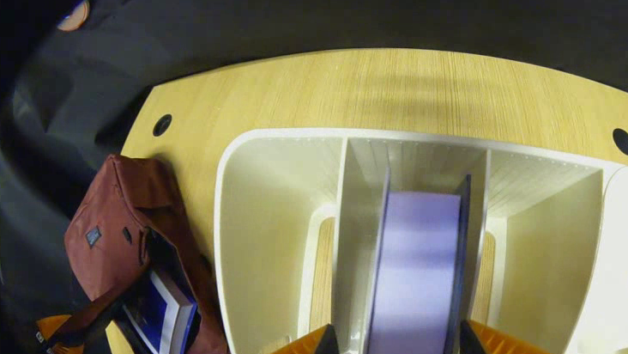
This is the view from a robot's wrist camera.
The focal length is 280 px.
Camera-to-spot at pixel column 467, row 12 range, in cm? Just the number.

23.4

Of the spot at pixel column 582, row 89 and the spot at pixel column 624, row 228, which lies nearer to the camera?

spot at pixel column 624, row 228

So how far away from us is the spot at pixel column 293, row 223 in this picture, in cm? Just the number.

28.9

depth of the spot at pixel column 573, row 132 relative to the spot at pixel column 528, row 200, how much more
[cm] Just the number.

7.8

